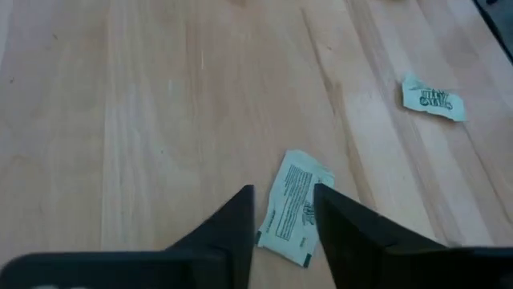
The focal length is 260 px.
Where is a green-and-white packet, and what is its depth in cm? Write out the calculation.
Position in the image: (287, 235)
Endpoints: (282, 255), (312, 157)
Size in the image = sqrt((312 - 282)**2 + (255 - 157)**2) = 102 px
Real size ~ 6.0 cm
Depth = focal length * real size / size in the image = 260 * 6.0 / 102 = 15.3 cm
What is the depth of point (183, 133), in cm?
14.7
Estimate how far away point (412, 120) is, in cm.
19.9
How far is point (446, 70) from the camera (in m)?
0.236
